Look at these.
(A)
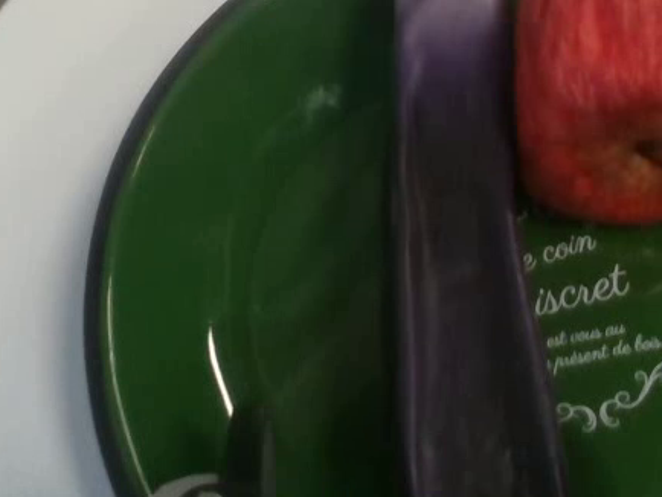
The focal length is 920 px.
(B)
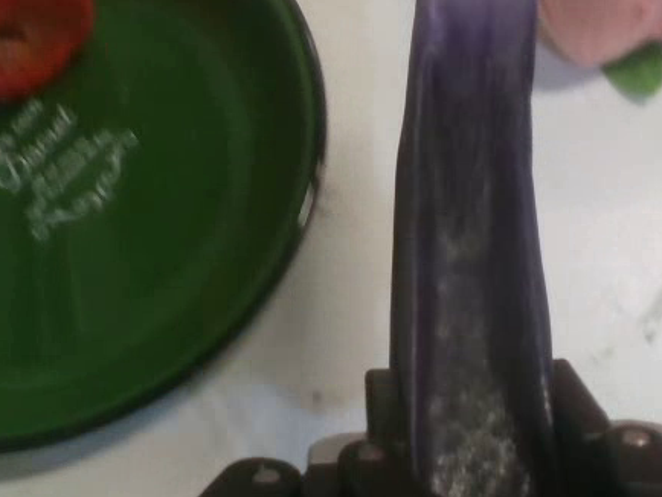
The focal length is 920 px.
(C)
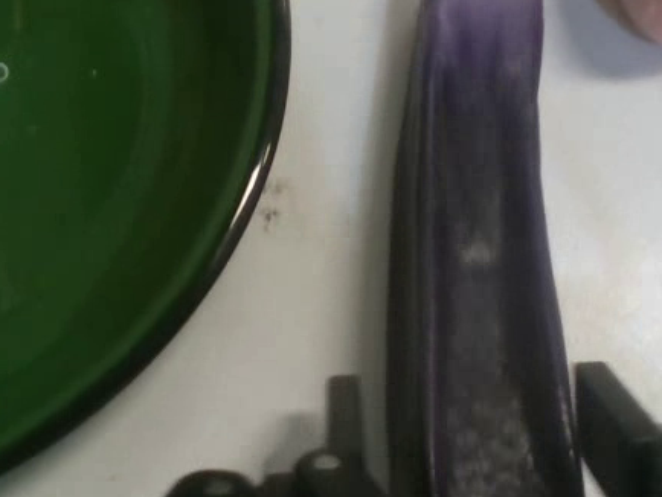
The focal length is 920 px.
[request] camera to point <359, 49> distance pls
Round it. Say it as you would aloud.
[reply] twenty-five centimetres
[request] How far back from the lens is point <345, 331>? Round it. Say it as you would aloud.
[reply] twenty-three centimetres
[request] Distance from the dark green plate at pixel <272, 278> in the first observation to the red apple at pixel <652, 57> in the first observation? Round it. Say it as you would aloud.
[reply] eleven centimetres
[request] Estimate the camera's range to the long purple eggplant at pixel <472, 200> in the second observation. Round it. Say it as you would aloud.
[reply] eighteen centimetres
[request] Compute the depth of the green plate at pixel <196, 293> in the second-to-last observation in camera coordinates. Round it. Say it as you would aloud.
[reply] thirty-three centimetres
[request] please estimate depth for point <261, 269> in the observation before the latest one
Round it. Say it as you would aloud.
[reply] thirty-one centimetres
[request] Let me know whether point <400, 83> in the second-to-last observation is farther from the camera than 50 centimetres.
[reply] no
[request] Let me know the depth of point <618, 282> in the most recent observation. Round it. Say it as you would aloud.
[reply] twenty-four centimetres
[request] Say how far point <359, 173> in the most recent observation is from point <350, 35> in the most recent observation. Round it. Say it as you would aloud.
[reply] four centimetres
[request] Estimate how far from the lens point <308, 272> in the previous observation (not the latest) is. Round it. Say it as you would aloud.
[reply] thirty-four centimetres
